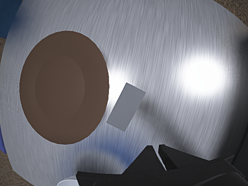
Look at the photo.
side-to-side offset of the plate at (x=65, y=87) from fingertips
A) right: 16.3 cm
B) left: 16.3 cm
B
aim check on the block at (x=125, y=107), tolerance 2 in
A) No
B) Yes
B
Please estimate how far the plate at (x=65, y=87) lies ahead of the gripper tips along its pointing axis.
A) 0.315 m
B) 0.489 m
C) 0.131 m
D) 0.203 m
C
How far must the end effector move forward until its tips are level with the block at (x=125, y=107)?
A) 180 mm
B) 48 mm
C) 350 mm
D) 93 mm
D
